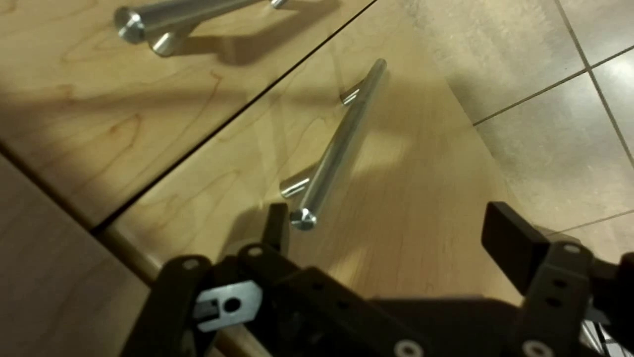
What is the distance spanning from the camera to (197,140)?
158mm

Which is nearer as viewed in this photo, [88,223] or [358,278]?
[88,223]

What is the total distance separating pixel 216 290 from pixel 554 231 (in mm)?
971

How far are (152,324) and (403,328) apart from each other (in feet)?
0.188

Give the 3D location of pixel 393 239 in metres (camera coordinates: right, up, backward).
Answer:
(0.053, -0.043, -0.259)

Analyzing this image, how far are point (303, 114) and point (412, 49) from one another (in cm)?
37.7

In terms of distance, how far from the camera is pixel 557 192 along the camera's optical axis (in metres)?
0.818

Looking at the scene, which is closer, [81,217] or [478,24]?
[81,217]

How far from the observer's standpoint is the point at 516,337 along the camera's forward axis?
2.92 inches

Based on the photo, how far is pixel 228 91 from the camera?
187mm

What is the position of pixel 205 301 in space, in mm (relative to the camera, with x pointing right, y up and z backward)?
(-32, -35, -104)

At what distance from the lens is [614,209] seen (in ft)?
2.630

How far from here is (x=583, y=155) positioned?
761 millimetres

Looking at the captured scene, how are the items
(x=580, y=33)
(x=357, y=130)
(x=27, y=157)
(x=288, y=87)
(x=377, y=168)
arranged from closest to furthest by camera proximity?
(x=27, y=157) → (x=357, y=130) → (x=288, y=87) → (x=377, y=168) → (x=580, y=33)

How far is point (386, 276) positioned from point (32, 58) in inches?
8.05

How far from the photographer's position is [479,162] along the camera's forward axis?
59.4 centimetres

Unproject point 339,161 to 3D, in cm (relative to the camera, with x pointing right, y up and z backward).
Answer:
(1.0, 0.9, -17.5)

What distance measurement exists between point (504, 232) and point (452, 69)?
68.0 centimetres

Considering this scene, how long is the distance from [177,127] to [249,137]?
0.040 metres

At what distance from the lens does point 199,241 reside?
0.138 meters

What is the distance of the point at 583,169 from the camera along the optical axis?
776 millimetres

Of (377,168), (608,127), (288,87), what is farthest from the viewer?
(608,127)

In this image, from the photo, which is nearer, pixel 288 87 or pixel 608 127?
pixel 288 87
